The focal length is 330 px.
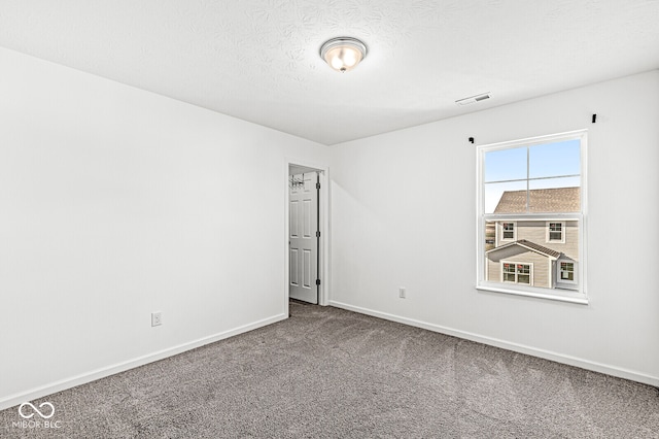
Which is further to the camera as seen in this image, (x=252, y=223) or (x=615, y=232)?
(x=252, y=223)

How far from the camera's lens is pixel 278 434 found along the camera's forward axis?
1968 millimetres

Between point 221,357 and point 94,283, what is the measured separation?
1.24 meters

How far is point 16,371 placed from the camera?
2279 mm

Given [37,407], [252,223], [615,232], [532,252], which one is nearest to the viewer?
[37,407]

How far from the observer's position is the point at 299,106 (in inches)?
131

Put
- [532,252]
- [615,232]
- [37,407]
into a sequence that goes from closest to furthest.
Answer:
[37,407] → [615,232] → [532,252]

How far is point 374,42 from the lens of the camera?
217 centimetres

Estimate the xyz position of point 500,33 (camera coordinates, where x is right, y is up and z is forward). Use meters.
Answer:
(1.07, 1.16, 2.06)

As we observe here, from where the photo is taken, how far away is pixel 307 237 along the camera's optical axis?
511cm

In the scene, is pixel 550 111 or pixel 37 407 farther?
pixel 550 111

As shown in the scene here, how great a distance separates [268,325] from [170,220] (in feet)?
5.65

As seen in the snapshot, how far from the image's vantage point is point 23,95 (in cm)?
231

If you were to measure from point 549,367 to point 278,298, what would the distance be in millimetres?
2877

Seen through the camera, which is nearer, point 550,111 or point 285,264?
point 550,111

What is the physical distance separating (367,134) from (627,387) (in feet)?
11.5

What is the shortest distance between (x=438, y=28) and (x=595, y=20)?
2.92 feet

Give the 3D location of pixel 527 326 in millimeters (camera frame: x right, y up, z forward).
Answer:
(1889, -1016, 3148)

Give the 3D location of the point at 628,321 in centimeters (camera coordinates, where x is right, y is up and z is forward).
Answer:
(241, -82, 266)

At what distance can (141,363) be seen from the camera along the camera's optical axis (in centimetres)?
289

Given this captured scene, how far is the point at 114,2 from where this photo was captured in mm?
1777

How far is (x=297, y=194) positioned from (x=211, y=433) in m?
3.69

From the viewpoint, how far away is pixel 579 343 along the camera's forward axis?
2875 millimetres
